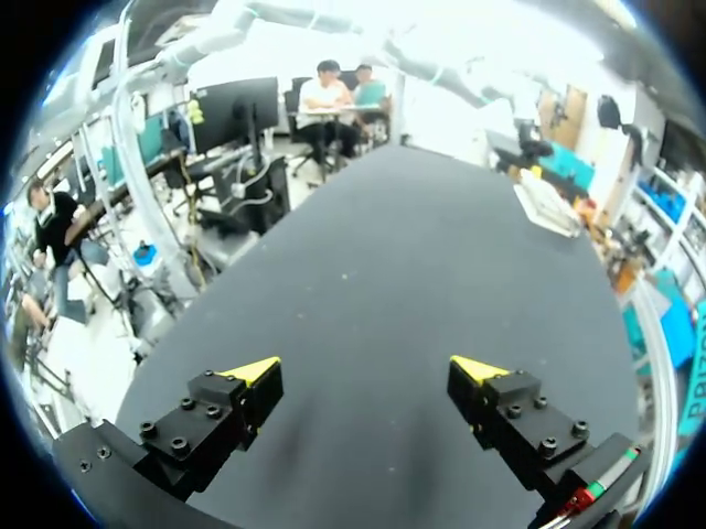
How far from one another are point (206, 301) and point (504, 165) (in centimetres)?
148.5

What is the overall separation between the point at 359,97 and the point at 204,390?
2.41 meters

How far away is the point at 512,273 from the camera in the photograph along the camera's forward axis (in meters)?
0.30

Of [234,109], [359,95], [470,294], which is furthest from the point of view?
[359,95]

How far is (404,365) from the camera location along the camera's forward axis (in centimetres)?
20.7

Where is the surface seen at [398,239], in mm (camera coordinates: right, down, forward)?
(50, -51, 339)

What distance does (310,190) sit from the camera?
203.6 cm

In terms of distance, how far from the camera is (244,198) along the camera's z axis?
1.13 metres

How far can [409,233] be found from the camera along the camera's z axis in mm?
352

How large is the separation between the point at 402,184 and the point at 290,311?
36.8 cm

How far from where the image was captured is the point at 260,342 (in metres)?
0.21

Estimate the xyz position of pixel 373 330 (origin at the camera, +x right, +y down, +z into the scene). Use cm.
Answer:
(0.9, 5.7, 23.3)

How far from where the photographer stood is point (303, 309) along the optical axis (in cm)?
24.5

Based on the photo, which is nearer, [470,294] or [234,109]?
[470,294]

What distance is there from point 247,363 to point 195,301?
0.392 ft

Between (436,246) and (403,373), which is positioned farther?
(436,246)

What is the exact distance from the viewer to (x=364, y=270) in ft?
0.95

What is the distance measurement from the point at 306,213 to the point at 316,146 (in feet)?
7.05

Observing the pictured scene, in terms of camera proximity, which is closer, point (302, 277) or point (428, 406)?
point (428, 406)

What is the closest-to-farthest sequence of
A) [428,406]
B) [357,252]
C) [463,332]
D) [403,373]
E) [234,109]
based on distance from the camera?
[428,406] < [403,373] < [463,332] < [357,252] < [234,109]

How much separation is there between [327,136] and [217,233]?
1648 millimetres

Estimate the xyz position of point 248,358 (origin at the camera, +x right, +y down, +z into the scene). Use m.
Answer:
(-0.113, 0.082, 0.199)

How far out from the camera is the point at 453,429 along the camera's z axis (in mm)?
163
